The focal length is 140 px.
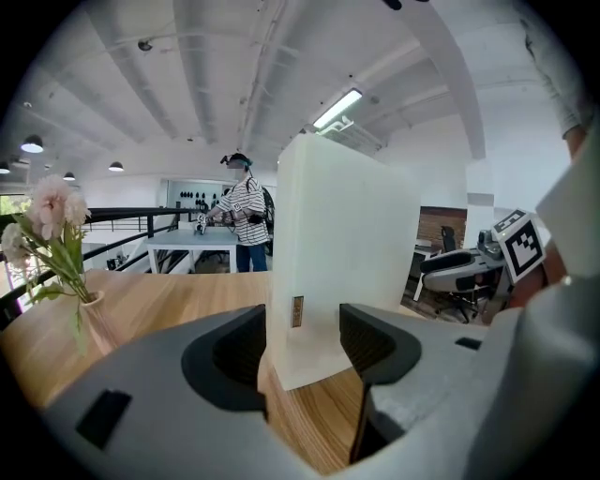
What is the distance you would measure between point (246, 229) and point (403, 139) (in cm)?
344.4

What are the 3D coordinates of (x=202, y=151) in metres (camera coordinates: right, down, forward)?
(-3.790, -3.243, 4.234)

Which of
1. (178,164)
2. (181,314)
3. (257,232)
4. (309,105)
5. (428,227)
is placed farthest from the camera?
(178,164)

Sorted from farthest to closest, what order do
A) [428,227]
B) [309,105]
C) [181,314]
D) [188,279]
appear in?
[309,105]
[428,227]
[188,279]
[181,314]

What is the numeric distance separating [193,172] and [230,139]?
1.892 m

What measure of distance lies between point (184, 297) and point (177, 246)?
33.92 inches

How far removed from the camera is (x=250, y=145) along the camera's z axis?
14.822 feet

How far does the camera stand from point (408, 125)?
77.63 inches

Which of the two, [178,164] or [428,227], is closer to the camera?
[428,227]

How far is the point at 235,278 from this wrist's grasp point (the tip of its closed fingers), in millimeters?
485

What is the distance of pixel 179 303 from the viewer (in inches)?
11.69

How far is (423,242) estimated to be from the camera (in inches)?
71.26

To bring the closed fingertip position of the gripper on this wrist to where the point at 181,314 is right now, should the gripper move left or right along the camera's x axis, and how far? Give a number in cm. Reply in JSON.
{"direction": "left", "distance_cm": 30.6}

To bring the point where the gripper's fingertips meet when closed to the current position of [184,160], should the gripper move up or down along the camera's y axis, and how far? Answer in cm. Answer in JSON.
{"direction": "up", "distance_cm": 292.0}

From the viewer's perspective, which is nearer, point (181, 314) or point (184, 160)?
point (181, 314)

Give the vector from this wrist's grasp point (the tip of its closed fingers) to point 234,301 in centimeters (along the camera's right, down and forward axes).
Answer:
(-20.1, 13.5, 25.5)

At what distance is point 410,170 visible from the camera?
2234 millimetres

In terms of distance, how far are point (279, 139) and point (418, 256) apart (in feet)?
15.911

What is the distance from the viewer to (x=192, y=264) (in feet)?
6.125

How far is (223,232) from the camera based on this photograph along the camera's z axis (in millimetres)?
1576

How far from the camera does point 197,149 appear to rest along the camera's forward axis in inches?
163.05

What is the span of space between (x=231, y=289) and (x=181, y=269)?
6.488 feet

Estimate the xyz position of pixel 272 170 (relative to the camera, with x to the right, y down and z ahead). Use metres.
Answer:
(-1.205, -2.733, 5.434)

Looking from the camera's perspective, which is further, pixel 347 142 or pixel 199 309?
pixel 347 142

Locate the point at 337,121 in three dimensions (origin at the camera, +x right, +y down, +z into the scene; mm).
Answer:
(652, -2125, 2139)

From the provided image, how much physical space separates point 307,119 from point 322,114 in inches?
41.27

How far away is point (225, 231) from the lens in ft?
5.461
